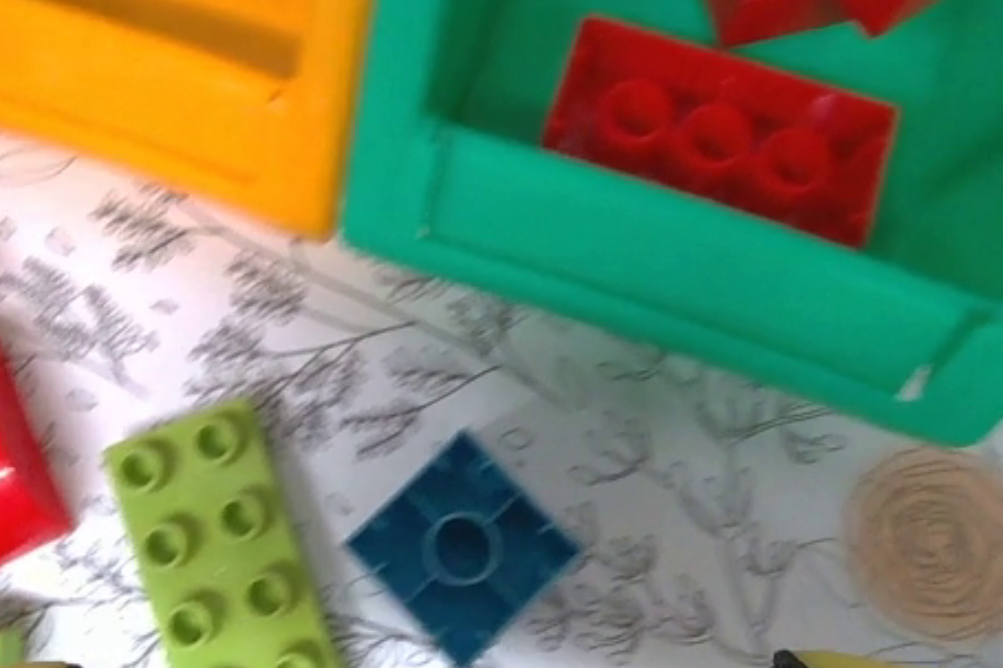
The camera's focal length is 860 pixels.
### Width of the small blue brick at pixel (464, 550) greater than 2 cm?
yep

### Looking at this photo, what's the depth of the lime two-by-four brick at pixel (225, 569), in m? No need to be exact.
0.17 m

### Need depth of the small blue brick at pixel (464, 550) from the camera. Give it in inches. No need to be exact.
6 in

